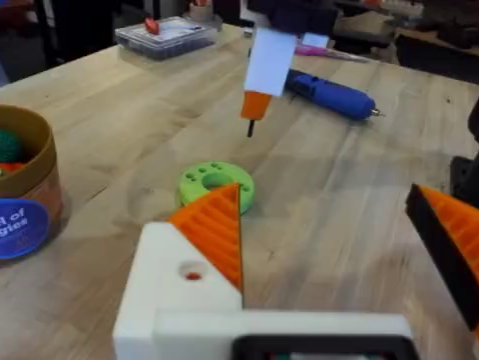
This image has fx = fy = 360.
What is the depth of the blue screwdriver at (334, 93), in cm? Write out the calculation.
Physical size ≈ 4.2 cm
Edge pixels: (330, 108), (338, 84)
Size in pixels = √((338 - 330)² + (108 - 84)²) = 25 px
Depth = focal length × physical size / size in pixels = 360 × 4.2 / 25 = 60.5 cm
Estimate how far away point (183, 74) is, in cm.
71.1
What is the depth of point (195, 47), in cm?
83.0
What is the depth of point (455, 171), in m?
0.504
